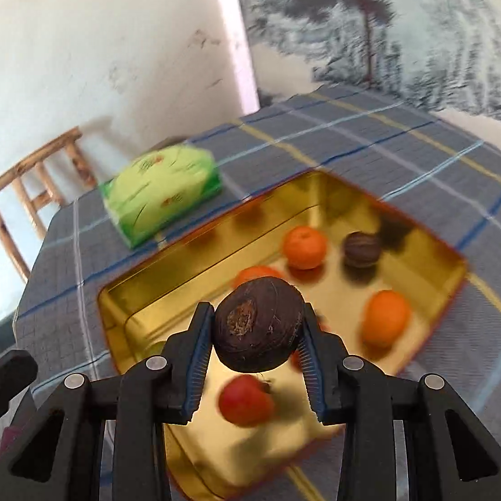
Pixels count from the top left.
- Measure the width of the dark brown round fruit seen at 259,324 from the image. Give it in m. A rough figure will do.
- Around 0.04 metres.
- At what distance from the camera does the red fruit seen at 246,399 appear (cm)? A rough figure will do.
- Around 14 centimetres.
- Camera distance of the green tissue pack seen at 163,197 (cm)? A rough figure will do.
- Around 28 centimetres.
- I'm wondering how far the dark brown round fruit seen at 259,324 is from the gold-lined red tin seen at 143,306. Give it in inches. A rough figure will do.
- Around 7 inches.
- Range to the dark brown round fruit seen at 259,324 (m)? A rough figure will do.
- Around 0.10 metres.
